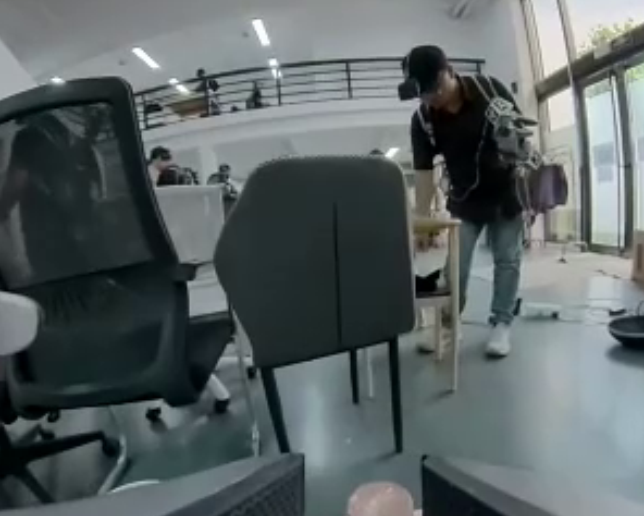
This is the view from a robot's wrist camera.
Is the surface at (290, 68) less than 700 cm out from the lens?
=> yes
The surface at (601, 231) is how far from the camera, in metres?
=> 3.186 m
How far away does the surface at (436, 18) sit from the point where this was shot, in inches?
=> 181.1 in
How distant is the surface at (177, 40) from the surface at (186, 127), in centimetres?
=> 141.2 cm
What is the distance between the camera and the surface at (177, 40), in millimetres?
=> 4606 mm
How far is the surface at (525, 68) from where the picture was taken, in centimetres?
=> 396.4 cm
